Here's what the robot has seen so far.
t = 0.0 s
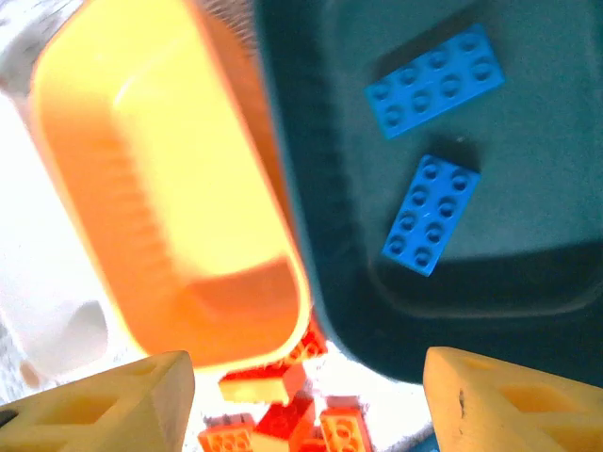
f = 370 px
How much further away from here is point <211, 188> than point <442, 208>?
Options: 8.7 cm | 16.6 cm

8.7 cm

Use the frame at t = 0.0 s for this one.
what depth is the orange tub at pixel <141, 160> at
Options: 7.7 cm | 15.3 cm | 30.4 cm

30.4 cm

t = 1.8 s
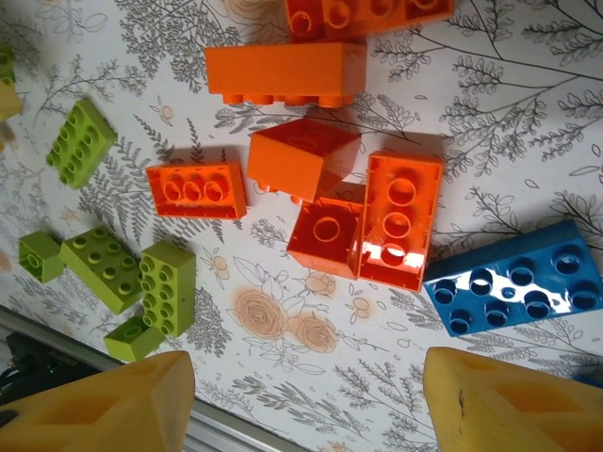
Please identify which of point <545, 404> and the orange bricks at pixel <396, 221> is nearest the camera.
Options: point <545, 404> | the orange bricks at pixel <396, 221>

point <545, 404>

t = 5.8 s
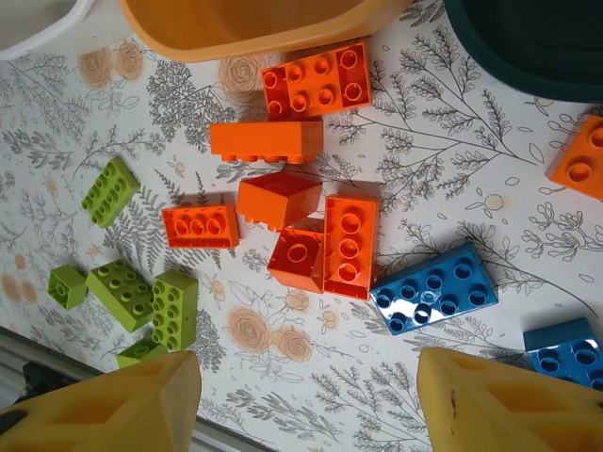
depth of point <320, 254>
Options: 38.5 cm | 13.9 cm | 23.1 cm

23.1 cm

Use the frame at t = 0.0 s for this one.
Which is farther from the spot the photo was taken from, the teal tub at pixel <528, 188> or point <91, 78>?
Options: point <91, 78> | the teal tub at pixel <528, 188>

point <91, 78>

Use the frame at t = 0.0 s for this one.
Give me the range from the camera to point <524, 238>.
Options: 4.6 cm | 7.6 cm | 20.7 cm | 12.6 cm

20.7 cm

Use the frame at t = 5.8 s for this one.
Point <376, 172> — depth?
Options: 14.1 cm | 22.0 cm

22.0 cm

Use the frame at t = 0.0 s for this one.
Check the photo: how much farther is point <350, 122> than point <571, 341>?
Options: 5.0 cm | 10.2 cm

5.0 cm

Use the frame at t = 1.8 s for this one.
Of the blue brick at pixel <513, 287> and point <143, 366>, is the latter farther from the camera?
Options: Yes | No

No

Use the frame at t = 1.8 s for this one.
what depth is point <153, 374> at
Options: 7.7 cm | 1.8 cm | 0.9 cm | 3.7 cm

7.7 cm

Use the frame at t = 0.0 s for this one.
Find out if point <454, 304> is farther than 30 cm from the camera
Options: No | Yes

No

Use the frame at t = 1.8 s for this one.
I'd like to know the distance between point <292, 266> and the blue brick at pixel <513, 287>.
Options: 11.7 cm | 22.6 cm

11.7 cm

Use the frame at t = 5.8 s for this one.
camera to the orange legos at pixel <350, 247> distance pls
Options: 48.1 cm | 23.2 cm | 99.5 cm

23.2 cm

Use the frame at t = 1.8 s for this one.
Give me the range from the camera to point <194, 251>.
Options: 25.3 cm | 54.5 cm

25.3 cm

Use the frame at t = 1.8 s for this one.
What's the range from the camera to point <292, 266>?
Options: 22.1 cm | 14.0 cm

22.1 cm

